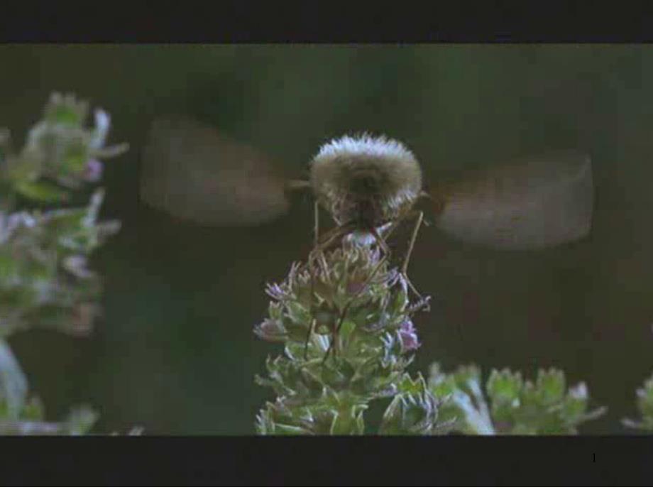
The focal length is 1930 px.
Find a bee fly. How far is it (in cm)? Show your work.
Location: (368, 192)
Opposite edges: (144, 171), (591, 210)
Span in the image = sqrt((591 - 144)^2 + (210 - 171)^2) = 449 px
True span ≈ 2.5 cm
Distance = focal length * true span / span in the image = 1930 * 2.5 / 449 = 10.7 cm
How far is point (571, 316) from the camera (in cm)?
14.3
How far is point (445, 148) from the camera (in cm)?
14.3
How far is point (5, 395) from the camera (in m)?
0.104
